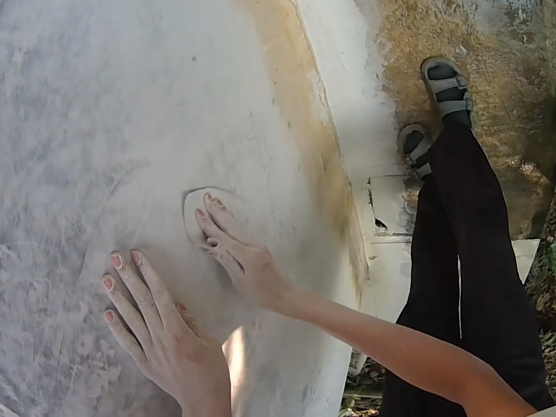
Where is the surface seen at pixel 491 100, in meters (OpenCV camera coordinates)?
(0.626, -0.340, 0.705)

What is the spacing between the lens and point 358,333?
0.337 meters

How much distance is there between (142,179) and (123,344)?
162 mm

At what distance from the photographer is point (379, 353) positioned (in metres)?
0.319

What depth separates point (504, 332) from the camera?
0.326 meters

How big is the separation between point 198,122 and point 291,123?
0.299 meters

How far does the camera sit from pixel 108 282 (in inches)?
9.19

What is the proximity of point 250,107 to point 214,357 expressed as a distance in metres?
0.381

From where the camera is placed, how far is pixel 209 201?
0.374 m

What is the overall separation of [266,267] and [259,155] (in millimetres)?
215

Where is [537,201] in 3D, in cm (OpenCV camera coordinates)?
(95.1, -4.6, 82.6)

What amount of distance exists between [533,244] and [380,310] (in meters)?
0.895

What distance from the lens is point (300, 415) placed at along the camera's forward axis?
581mm

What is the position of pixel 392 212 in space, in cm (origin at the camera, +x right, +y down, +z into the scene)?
(44.6, 1.2, 113.1)

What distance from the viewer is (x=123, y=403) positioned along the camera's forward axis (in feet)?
0.732

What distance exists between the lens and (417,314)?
1.695 feet

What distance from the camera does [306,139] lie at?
0.704m

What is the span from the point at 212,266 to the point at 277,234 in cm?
18.9
